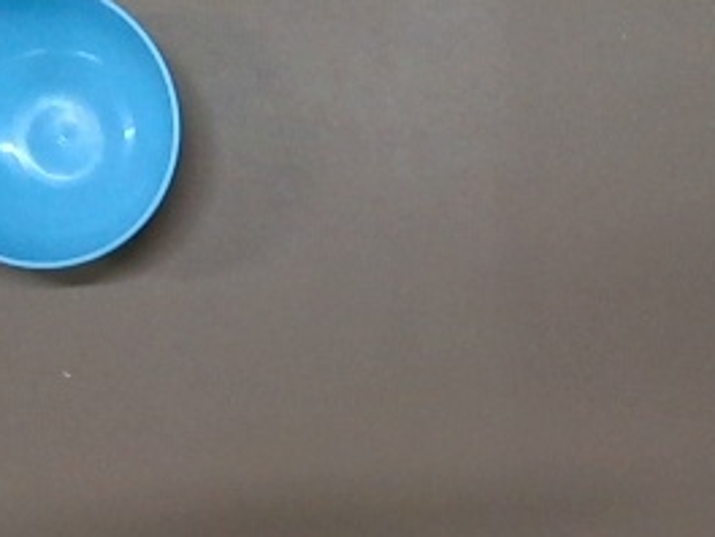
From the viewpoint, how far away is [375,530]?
1.861ft

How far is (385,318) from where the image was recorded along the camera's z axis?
56.6cm

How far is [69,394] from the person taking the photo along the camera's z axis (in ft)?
1.84

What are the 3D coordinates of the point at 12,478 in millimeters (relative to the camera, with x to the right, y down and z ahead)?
(-188, 114, 560)

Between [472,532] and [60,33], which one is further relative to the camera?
[472,532]

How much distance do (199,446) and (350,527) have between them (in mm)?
94

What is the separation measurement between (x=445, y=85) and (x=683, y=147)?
5.18 inches

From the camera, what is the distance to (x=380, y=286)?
0.57 metres

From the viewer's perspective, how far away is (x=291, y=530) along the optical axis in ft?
1.86

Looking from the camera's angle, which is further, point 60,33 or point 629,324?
point 629,324

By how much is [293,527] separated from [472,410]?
117 mm

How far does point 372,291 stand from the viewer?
1.857 feet

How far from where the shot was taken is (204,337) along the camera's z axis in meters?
0.56

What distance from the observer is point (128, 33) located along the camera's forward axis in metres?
0.52

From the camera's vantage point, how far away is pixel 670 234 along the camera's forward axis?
572mm

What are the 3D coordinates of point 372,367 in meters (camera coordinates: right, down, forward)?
(0.008, 0.054, 0.566)

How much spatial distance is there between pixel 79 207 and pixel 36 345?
80 millimetres

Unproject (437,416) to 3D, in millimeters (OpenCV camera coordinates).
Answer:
(44, 81, 568)

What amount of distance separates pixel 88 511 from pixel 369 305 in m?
0.19

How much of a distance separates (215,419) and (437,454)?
0.12 m
